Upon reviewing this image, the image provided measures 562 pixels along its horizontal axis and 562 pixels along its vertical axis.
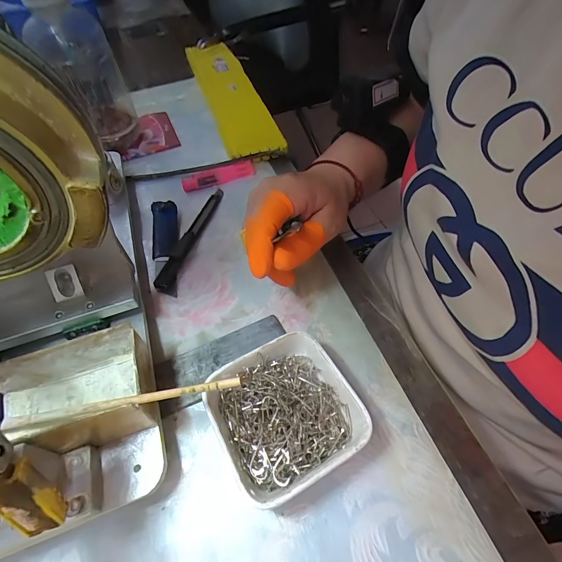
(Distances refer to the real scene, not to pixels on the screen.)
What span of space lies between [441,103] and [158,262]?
24.4cm

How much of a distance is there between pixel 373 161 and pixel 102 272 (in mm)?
235

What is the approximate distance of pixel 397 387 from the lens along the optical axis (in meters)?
0.226

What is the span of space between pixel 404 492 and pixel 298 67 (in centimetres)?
98.0

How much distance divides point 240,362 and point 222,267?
10.8 cm

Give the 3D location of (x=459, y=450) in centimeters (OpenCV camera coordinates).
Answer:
(10.9, 10.3, 20.3)

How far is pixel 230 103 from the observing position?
56.1cm

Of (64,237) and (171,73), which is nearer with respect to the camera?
(64,237)

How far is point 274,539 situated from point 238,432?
0.188ft

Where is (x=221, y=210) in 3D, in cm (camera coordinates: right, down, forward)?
(-6.0, -7.2, 33.7)

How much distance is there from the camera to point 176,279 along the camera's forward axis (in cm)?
28.4

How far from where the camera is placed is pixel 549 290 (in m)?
0.154

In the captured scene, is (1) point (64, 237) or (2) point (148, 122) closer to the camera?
(1) point (64, 237)

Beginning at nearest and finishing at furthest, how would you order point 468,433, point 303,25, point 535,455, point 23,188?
point 23,188
point 468,433
point 535,455
point 303,25

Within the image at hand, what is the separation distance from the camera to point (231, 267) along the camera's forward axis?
0.295 metres

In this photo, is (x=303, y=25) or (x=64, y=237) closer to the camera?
(x=64, y=237)

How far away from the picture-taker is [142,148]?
408 millimetres

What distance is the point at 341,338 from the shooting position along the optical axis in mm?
250

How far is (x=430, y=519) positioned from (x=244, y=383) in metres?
0.127

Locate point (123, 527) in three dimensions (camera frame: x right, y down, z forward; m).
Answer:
(-0.088, 0.137, 0.185)

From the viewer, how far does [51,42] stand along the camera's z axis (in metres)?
0.322

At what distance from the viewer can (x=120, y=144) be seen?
39.2 cm

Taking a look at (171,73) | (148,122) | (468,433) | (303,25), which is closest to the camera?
(468,433)
